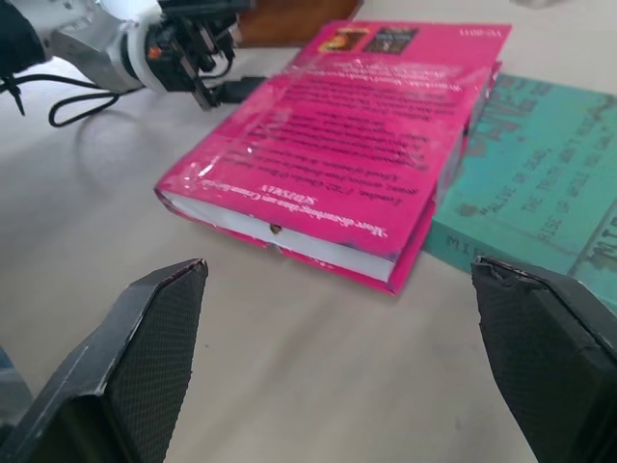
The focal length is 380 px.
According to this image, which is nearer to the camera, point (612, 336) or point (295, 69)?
point (612, 336)

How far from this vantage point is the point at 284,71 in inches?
11.96

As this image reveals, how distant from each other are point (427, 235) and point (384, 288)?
0.049 meters

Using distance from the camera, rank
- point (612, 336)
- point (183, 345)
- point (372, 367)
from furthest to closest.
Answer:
point (372, 367) → point (183, 345) → point (612, 336)

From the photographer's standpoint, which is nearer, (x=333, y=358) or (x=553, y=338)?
(x=553, y=338)

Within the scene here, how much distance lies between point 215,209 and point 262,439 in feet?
0.411

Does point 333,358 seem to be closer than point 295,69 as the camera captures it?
Yes

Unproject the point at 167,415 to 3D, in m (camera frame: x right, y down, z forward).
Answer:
(-0.026, 0.035, 0.072)

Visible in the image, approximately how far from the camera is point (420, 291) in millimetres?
216

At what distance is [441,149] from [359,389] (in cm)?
13.5

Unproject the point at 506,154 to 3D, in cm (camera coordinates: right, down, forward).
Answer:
(12.9, -4.9, 23.9)

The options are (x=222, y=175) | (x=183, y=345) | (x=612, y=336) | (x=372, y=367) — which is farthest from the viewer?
(x=222, y=175)

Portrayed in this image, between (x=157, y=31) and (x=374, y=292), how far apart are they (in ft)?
0.901

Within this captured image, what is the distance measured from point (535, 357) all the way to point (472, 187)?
17.3 cm

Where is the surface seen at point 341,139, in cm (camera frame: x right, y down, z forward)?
(2.4, -5.7, 23.3)

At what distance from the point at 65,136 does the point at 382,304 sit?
39.4cm

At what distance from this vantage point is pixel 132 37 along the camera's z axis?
31.8cm

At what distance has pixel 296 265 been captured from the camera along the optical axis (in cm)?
24.5

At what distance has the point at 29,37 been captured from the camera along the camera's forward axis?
0.313 metres

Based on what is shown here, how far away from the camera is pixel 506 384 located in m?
0.081

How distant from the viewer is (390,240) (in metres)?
0.179

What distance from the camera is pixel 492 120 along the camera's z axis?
0.261 metres

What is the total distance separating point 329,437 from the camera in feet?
0.571
